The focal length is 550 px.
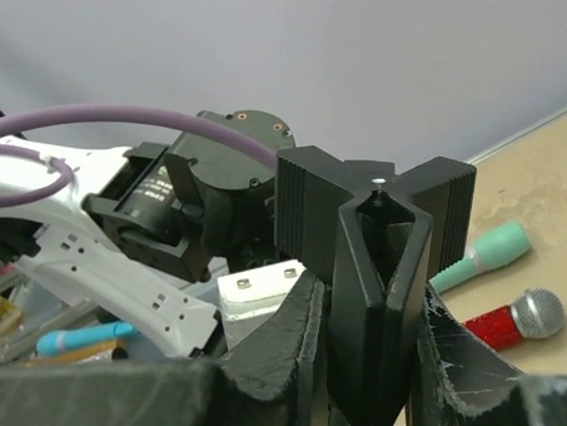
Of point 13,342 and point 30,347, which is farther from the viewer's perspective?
point 13,342

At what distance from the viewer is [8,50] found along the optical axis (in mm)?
766

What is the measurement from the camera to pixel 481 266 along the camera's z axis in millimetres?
618

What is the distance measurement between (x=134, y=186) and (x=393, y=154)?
0.552 m

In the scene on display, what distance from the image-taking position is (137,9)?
2.388 feet

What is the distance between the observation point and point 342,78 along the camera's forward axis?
77.7 cm

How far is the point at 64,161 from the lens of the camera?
1.393 feet

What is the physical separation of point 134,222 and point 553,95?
0.688 m

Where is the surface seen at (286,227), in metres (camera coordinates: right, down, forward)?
(0.001, 0.004, 0.177)

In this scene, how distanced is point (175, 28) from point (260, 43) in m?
0.111

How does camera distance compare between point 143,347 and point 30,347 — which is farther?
point 30,347

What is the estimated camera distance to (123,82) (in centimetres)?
78.9

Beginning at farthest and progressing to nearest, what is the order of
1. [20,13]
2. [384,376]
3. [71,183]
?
[20,13] → [71,183] → [384,376]

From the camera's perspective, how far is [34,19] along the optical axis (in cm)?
73.9

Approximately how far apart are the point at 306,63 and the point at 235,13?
11.4cm

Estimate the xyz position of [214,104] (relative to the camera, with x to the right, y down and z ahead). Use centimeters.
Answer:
(-9.6, -15.7, 80.6)

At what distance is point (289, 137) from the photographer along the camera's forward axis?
0.965ft
